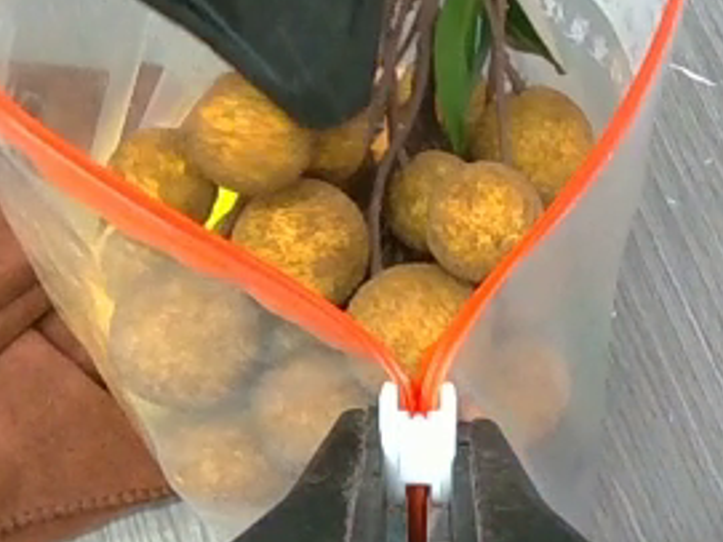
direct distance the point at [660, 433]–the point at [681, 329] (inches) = 1.7
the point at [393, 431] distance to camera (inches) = 5.0
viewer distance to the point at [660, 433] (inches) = 14.8
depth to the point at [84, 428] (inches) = 13.8
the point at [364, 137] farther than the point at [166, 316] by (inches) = 1.1
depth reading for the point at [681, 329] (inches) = 15.4
